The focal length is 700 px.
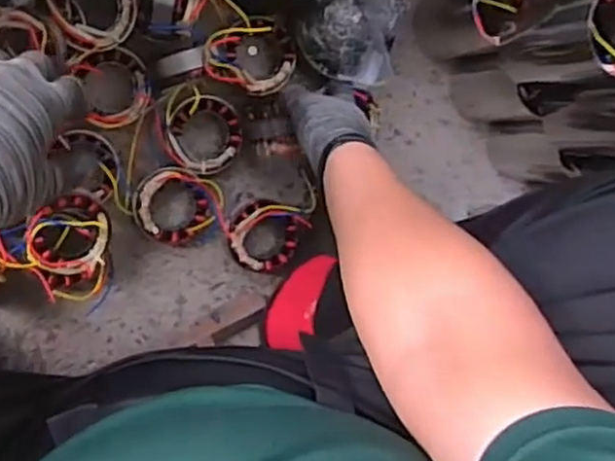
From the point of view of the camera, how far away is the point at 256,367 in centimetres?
48.2

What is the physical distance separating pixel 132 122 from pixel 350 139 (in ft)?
0.84

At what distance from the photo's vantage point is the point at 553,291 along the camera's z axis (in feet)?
1.73

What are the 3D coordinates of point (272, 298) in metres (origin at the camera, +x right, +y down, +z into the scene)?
(-0.045, 0.079, 0.826)

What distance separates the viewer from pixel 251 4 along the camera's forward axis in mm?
782

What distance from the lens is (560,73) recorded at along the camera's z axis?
0.95m

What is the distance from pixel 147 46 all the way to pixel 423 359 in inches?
18.20

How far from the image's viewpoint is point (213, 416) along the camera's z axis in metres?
0.39

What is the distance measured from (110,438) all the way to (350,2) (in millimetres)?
570

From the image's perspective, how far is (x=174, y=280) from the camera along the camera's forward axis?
2.691 ft

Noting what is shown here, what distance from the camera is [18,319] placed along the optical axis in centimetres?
76.2

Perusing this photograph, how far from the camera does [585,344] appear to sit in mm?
525

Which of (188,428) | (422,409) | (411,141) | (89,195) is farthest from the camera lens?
(411,141)

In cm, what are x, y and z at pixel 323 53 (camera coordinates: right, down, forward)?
(1.4, -20.1, 80.3)

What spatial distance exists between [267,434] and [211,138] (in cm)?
50.3

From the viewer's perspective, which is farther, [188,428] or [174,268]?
[174,268]

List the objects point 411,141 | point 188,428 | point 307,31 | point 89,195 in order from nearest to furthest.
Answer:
point 188,428 < point 89,195 < point 307,31 < point 411,141

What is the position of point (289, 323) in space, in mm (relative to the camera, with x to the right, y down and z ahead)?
(-24, 101, 776)

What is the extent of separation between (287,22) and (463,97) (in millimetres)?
276

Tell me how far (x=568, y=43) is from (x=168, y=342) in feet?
1.90

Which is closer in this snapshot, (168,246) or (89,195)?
(89,195)

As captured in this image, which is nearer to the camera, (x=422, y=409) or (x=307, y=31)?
(x=422, y=409)

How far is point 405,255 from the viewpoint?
0.49 meters
